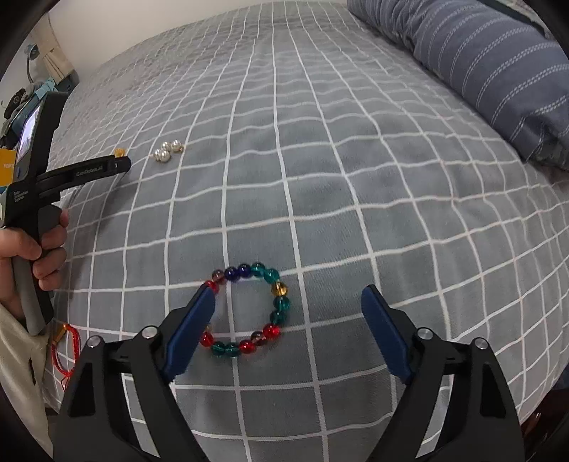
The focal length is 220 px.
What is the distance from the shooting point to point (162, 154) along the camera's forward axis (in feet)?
0.62

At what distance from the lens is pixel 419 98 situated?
0.22 m

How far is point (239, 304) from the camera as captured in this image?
134mm

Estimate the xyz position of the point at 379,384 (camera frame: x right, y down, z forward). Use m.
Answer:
(0.054, 0.093, 0.101)

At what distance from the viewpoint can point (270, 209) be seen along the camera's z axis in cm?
15.9

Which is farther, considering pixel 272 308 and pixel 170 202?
pixel 170 202

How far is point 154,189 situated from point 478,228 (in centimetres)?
29.6

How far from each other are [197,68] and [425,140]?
1.519 feet

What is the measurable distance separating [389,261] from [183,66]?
0.58 m

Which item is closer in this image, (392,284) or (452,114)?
(392,284)

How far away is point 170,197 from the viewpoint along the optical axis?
0.17 m

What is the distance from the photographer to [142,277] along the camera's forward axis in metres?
0.14

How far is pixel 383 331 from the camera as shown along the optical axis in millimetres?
78

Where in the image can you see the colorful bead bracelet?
(248, 309)

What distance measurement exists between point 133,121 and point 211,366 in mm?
371

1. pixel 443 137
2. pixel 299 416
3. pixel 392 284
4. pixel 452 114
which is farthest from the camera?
pixel 452 114

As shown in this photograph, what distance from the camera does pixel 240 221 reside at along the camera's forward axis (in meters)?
0.16

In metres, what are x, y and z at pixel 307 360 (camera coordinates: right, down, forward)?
(0.010, 0.077, 0.115)
